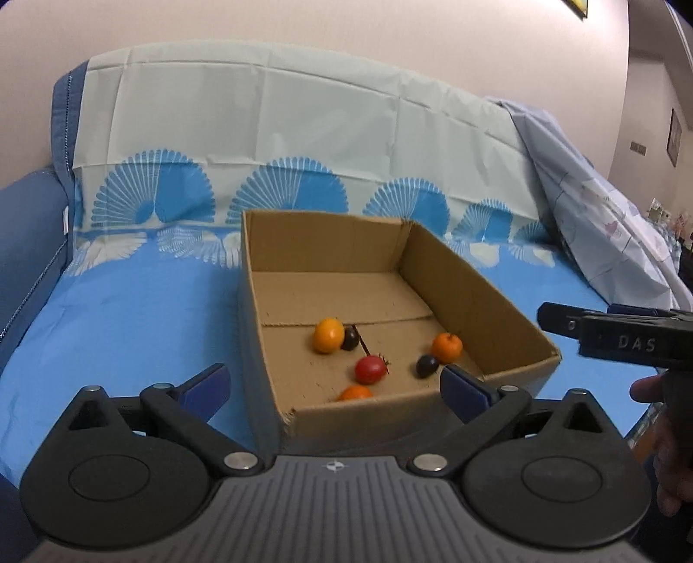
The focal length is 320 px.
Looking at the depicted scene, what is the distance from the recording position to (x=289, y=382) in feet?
1.10

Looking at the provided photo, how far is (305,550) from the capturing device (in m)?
0.04

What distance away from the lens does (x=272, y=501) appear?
49mm

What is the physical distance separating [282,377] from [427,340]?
0.678 feet

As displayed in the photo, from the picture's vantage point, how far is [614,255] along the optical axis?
70.6 cm

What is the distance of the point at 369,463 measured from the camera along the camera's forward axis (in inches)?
2.40

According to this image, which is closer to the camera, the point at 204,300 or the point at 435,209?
the point at 204,300

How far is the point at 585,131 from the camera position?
112.7 centimetres

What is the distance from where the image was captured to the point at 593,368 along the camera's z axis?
0.46 m

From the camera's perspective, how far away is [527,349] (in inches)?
12.18

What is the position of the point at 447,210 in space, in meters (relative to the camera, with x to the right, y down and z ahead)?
(0.300, -0.219, 0.829)

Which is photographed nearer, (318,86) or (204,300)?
(204,300)

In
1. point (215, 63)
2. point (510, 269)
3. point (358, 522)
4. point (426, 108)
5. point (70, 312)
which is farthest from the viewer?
point (510, 269)

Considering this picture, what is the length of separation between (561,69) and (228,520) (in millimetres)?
1684

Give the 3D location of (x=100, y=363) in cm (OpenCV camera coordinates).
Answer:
(-29.1, 8.9, 31.2)

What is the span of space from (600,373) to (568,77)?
1361 millimetres

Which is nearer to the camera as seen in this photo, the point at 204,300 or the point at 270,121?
the point at 204,300

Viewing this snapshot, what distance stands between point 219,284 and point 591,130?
6.105 feet

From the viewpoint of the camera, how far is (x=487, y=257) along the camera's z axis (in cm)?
80.2

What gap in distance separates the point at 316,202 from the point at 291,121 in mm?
190

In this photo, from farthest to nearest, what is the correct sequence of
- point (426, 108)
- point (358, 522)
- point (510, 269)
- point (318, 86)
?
point (510, 269), point (426, 108), point (318, 86), point (358, 522)

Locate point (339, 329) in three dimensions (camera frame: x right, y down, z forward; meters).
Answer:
(0.003, 0.045, 0.382)

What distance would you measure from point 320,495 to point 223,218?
657mm
